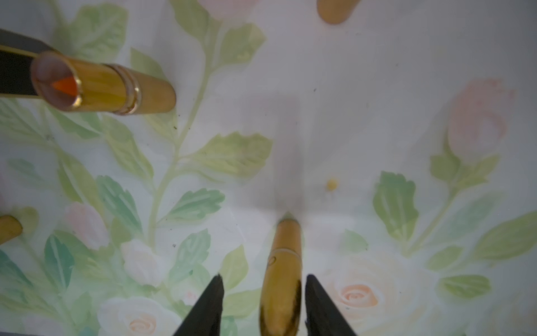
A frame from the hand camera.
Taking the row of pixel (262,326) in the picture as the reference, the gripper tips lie above it.
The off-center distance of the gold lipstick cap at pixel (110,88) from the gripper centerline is 5.9 centimetres to the left.
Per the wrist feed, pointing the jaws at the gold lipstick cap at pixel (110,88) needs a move up.
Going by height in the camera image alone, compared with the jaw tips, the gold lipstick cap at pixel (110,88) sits higher.
